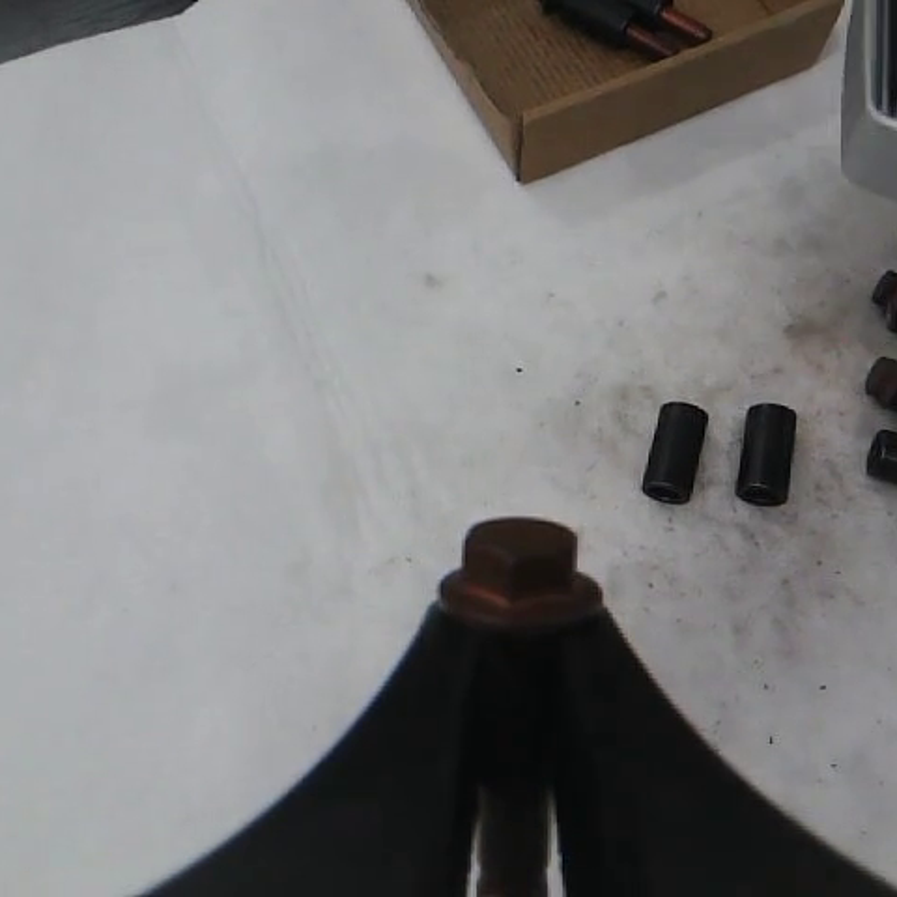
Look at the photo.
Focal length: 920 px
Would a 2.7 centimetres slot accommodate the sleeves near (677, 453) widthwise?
yes

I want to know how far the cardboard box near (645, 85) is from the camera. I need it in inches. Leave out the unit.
14.9

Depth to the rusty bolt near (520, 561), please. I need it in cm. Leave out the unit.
10.5

